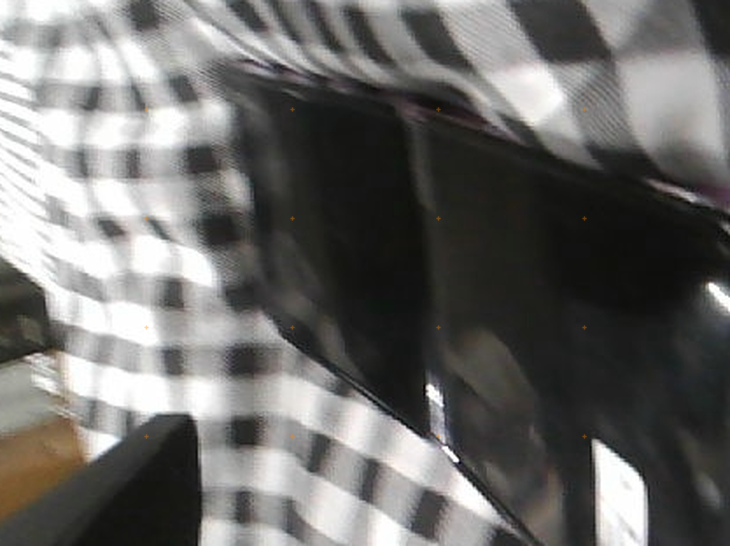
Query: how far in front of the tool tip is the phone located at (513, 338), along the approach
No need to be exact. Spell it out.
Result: Twenty-one millimetres.
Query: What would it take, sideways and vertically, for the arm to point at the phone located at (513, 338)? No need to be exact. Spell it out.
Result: Right by five millimetres, up by ten millimetres.
